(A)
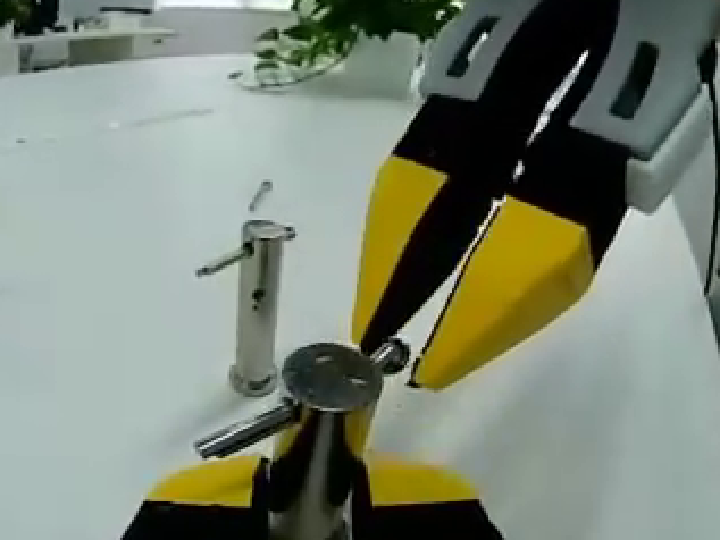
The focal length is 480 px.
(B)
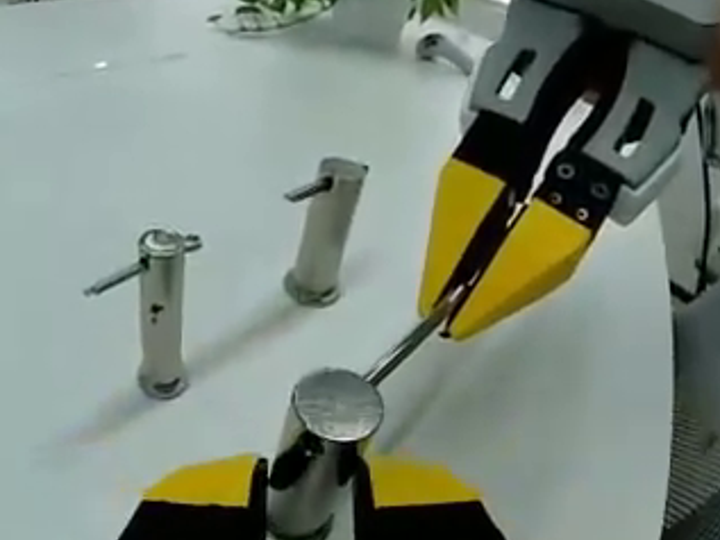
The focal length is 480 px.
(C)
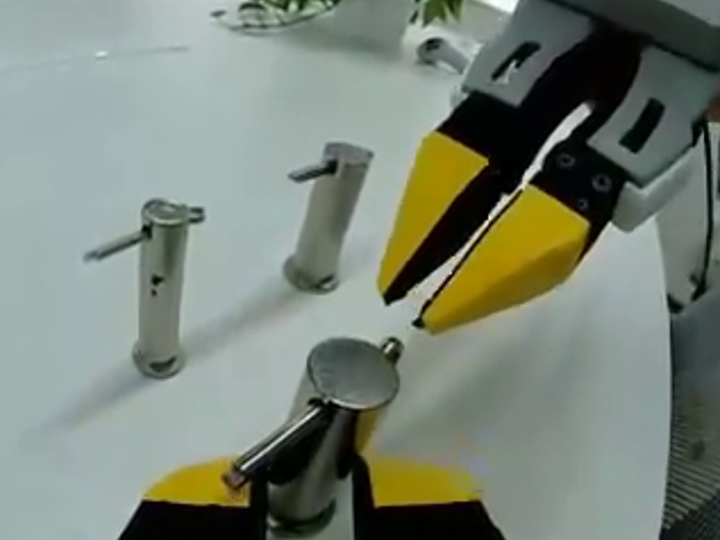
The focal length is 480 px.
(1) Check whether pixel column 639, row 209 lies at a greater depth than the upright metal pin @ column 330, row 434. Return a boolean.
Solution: True
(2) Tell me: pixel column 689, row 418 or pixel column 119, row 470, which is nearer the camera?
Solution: pixel column 119, row 470
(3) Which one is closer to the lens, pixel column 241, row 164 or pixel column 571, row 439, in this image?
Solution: pixel column 571, row 439
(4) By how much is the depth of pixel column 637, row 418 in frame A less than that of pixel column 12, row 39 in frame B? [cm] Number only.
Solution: 28.1
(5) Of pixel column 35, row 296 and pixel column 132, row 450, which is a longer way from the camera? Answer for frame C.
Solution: pixel column 35, row 296
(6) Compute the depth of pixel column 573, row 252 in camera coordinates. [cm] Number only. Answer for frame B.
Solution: 12.6
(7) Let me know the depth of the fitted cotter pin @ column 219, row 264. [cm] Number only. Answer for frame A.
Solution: 13.1
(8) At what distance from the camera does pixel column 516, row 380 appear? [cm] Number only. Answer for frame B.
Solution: 21.3
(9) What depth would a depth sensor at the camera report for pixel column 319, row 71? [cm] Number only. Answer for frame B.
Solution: 57.4
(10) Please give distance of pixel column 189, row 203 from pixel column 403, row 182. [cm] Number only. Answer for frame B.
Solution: 16.2
